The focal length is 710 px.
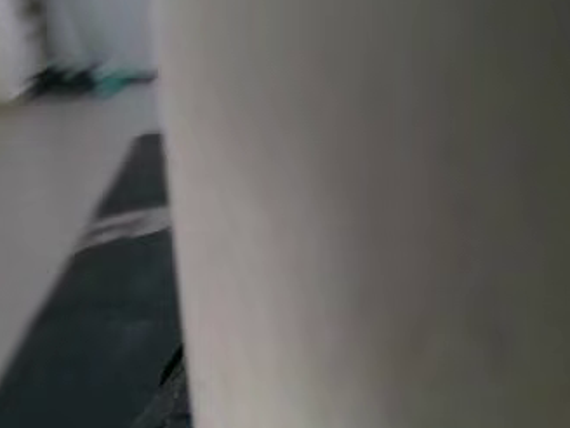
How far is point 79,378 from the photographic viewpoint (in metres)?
0.34

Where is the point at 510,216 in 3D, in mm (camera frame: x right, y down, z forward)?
(15, 0, 45)

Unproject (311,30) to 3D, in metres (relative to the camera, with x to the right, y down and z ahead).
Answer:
(0.002, -0.012, 0.046)

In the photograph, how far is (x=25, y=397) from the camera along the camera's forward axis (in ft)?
1.08

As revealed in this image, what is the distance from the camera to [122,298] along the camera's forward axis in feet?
1.32

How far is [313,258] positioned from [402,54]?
0.052ft

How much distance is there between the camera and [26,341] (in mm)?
370

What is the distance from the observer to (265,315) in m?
0.06

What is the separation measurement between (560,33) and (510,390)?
0.081ft

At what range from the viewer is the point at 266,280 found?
54 millimetres

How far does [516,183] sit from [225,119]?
21 mm

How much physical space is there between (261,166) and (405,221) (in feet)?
0.04

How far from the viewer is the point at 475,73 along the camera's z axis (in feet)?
0.14

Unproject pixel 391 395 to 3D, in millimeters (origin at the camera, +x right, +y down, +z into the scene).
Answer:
(8, 14, 52)

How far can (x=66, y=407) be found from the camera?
0.32m

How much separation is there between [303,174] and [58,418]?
11.73 inches

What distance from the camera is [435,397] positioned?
51 millimetres
